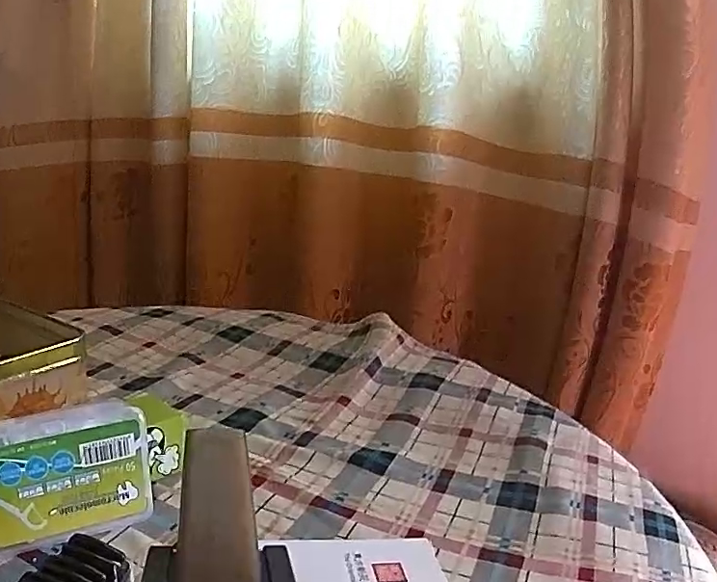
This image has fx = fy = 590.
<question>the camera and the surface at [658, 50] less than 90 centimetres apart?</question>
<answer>yes</answer>
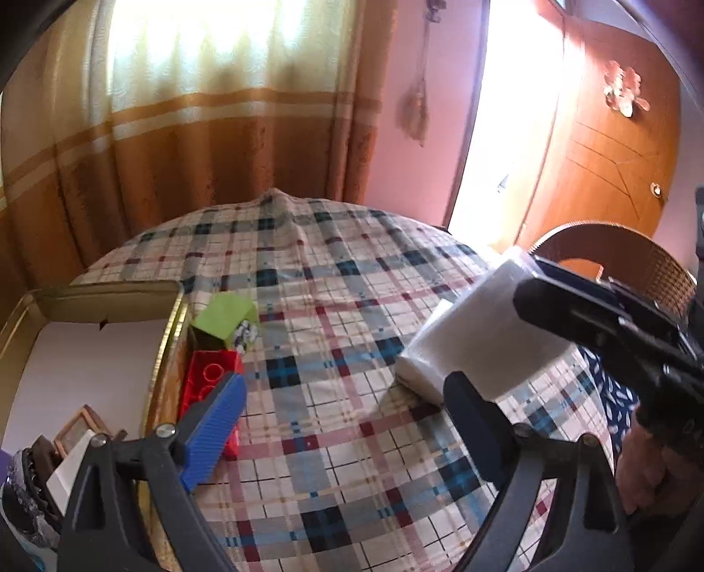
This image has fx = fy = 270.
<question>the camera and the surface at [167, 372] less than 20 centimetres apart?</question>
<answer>yes</answer>
